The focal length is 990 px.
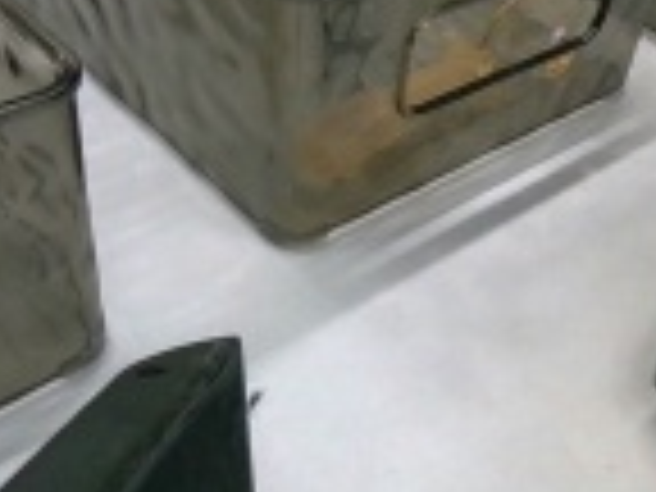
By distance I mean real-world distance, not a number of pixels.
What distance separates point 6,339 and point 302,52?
0.088 m

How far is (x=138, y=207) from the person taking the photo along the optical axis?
282 mm

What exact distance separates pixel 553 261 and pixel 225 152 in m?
0.094

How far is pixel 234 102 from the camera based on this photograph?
0.257 metres

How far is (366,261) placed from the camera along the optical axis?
0.272 m

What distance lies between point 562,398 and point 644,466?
27 mm

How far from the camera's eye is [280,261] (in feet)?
0.885

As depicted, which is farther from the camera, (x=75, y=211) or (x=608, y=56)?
(x=608, y=56)

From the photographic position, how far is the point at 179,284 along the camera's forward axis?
10.30 inches

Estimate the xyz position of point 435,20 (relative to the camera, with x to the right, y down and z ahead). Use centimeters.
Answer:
(2.7, -5.5, 24.8)

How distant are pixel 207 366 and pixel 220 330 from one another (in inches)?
6.19

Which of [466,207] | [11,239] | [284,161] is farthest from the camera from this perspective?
[466,207]

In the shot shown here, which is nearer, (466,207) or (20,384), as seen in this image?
(20,384)

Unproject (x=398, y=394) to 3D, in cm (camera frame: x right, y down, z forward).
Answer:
(1.7, 3.6, 23.9)

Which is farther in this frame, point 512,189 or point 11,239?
point 512,189

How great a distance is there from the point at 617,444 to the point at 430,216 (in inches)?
3.51

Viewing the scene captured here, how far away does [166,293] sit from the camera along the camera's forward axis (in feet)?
0.852

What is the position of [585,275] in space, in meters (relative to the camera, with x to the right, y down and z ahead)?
(0.072, 0.008, 0.272)

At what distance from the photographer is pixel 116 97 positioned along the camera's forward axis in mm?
315

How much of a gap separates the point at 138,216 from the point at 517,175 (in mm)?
111

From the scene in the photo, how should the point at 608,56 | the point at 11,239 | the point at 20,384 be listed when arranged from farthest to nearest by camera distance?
the point at 608,56 > the point at 20,384 > the point at 11,239

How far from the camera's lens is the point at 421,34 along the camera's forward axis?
9.82 inches

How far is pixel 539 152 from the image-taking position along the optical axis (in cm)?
31.1
